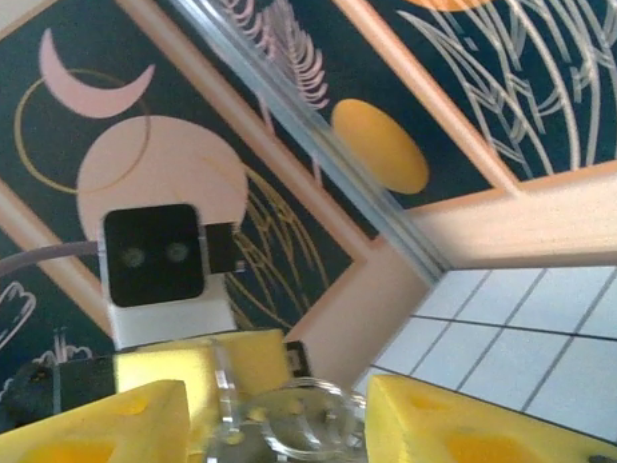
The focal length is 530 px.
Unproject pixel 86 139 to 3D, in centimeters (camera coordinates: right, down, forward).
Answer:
(-32.7, -13.5, 74.6)

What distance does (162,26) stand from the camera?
0.798 meters

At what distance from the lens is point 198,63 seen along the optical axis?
0.815m

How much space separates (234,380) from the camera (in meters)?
0.129

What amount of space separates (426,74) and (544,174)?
172mm

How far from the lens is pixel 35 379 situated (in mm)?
257

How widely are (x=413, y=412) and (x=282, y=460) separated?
0.197ft

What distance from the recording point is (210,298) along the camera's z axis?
0.223 meters

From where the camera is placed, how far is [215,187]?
810mm

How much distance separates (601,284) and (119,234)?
539 mm

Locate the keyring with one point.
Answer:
[299, 432]

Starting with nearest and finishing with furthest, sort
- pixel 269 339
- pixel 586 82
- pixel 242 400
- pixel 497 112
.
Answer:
pixel 242 400, pixel 269 339, pixel 586 82, pixel 497 112

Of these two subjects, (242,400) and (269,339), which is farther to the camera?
(269,339)

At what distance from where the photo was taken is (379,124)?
74.7 cm

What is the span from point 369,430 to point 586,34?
18.18 inches

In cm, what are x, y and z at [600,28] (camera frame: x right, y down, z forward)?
(23.6, -16.5, 43.8)

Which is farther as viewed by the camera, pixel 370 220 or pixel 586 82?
pixel 370 220

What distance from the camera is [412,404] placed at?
80mm
